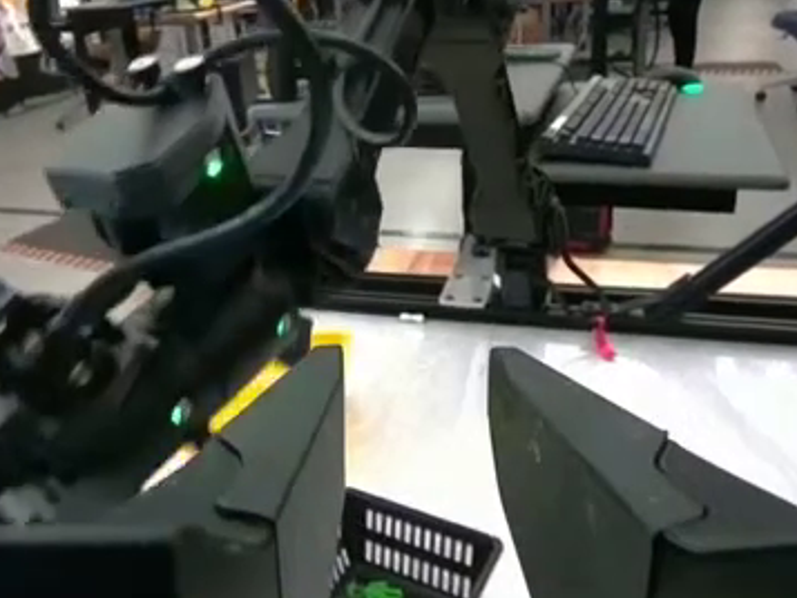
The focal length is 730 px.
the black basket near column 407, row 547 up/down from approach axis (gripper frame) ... Down 11.0 inches.
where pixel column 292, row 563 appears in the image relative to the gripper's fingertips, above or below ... Below.
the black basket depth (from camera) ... 18.1 inches.
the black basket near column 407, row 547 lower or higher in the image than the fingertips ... Lower.
